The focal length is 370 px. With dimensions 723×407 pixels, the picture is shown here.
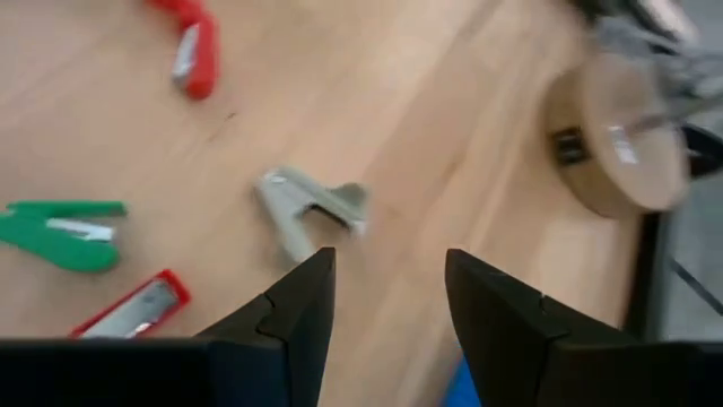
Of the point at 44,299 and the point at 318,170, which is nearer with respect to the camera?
the point at 44,299

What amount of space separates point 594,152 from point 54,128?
0.33 m

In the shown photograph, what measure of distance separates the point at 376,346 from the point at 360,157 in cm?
10.6

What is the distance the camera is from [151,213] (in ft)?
0.53

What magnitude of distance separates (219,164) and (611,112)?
29.4 cm

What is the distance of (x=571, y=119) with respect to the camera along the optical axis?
281 mm

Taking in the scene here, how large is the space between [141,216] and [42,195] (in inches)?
1.43

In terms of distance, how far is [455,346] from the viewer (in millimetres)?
216

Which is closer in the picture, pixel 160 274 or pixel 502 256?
pixel 160 274

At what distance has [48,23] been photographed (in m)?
0.16

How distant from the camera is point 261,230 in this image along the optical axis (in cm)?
18.2

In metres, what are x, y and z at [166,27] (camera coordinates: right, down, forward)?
(-0.098, -0.089, 0.183)

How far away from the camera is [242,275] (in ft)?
0.57

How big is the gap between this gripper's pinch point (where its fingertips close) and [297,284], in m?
0.04

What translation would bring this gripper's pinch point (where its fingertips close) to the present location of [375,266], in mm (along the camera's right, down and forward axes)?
(-2, 16, 95)

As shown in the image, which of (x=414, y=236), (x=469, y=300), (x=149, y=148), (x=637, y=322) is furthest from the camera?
(x=637, y=322)

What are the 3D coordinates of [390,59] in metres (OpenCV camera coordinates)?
(0.020, -0.097, 0.244)

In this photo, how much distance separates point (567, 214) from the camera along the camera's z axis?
28.9 cm

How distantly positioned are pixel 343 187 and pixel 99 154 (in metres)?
0.11

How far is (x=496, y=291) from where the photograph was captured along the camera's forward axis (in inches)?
3.03

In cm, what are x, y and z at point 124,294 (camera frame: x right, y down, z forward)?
(-9.8, 3.8, 15.1)

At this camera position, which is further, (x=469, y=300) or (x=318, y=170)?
(x=318, y=170)

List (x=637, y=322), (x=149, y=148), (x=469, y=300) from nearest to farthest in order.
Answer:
(x=469, y=300) < (x=149, y=148) < (x=637, y=322)

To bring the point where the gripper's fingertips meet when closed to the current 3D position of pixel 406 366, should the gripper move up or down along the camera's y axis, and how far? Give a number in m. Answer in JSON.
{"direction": "down", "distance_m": 0.070}

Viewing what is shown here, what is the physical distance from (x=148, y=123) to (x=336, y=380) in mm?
153

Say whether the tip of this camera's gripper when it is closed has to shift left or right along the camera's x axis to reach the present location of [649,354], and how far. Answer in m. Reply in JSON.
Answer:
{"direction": "right", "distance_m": 0.022}

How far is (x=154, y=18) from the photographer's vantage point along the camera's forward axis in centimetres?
18.1
